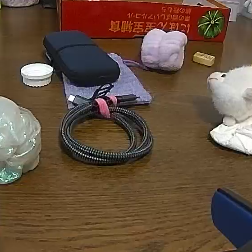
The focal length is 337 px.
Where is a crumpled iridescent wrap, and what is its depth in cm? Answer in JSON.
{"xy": [4, 139], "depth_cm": 24.6}
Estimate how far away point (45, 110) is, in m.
0.37
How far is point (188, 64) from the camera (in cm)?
51.4
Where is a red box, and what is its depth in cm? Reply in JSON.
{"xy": [143, 17], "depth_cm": 58.5}
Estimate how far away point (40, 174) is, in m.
0.28
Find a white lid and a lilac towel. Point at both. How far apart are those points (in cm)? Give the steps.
White lid: at (37, 74), depth: about 41.0 cm
Lilac towel: at (164, 49), depth: about 45.1 cm
Gap across the image: about 17.0 cm
Depth gap = 45.1 - 41.0 = 4.1 cm
Straight-line distance = sqrt(gap across the image^2 + depth gap^2) = sqrt(17.0^2 + 4.1^2) = 17.5 cm
